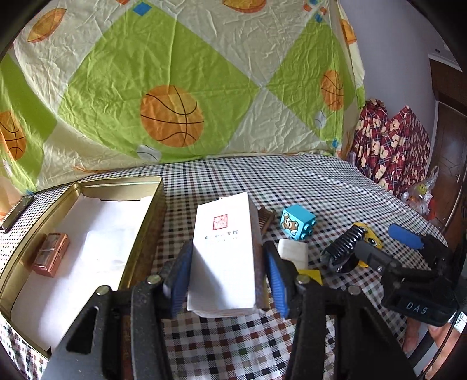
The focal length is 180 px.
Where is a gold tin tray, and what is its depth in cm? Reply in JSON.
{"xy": [132, 188], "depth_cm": 27.6}
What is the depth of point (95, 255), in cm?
17.4
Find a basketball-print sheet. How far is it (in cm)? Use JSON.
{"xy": [104, 85], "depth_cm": 26.6}
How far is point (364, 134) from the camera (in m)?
0.593
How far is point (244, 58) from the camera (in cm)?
35.0
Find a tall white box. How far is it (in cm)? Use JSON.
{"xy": [227, 284], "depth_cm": 8.7}
